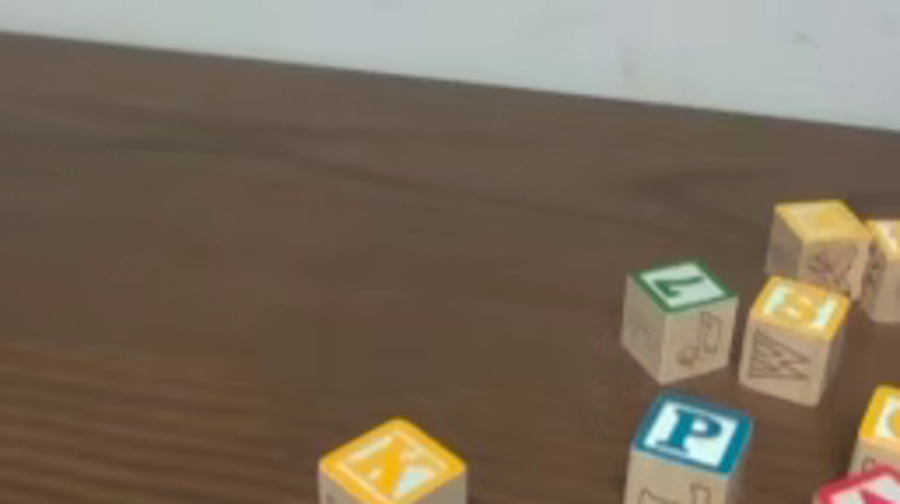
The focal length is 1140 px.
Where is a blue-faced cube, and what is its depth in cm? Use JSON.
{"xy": [691, 439], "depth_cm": 33.0}
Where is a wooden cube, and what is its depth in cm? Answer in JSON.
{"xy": [390, 477], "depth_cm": 30.6}
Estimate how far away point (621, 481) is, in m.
0.358
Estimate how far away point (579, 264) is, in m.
0.467
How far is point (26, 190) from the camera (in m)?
0.484
